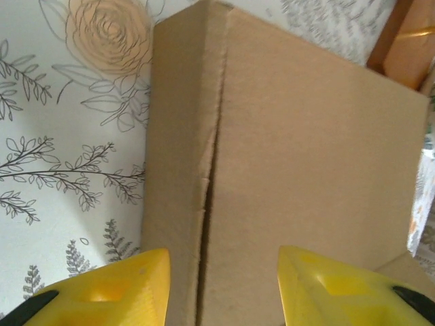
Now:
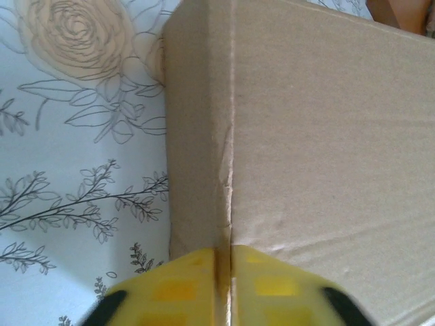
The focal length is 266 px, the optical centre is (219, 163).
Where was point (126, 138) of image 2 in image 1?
[127, 128]
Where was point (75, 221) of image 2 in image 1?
[67, 186]
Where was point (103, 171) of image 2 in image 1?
[101, 150]
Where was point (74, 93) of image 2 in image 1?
[94, 81]
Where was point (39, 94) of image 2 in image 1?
[66, 75]
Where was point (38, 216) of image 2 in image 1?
[37, 174]
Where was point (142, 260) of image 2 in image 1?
[113, 236]
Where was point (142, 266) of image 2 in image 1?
[112, 241]
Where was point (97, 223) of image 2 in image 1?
[84, 193]
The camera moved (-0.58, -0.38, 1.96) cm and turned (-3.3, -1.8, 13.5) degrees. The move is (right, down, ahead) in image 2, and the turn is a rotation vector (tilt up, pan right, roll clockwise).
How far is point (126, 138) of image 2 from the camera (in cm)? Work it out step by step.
Same point in image 1: (127, 128)
Lens distortion: small
Without the rotation = (127, 128) rotated by (3.3, 1.8, -13.5) degrees = (128, 134)
Parallax in y = 134 - 138 = -4 px, too small to triangulate
Depth by eye: about 11.4 cm
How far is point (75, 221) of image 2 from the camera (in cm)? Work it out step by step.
Same point in image 1: (67, 186)
Lens distortion: small
Without the rotation = (67, 186) rotated by (3.3, 1.8, -13.5) degrees = (86, 204)
Parallax in y = 204 - 221 = -17 px
Pixels from centre = 204 - 163 = 41 px
Depth = (focal length * move down - pixels from centre * move ahead) / parallax = (266 * (-0.38) - 41 * 1.96) / (-17) = (-101.08 - 80.36) / (-17) = -181.44 / (-17) = 10.7 cm
